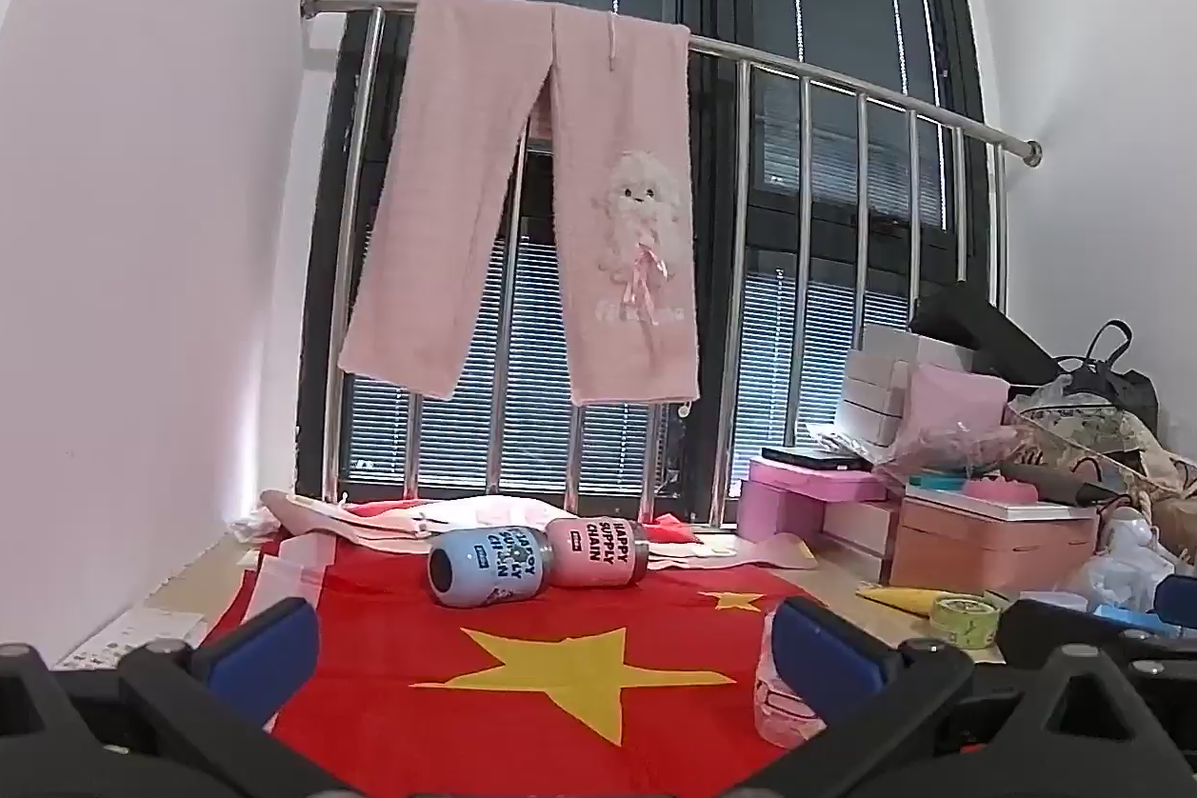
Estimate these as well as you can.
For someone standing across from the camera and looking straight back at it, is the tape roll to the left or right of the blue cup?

Left

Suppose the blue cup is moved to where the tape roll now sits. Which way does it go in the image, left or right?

Right

